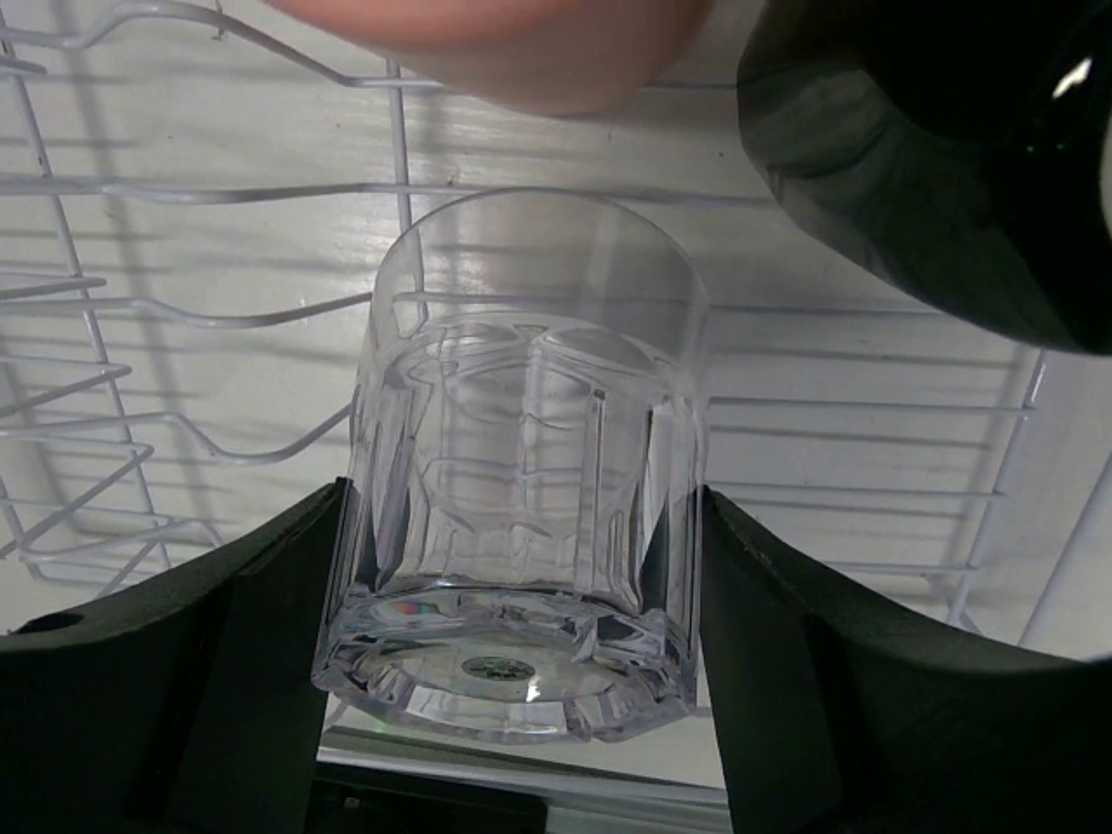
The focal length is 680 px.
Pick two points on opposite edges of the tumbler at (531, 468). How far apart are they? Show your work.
Actual size ≈ 6.6 cm
Edges: (349, 463), (702, 474)
Size in pixels = sqrt((702 - 349)^2 + (474 - 463)^2) = 353 px
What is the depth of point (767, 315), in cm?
22.1
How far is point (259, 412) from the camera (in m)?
0.259
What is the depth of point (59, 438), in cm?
27.3
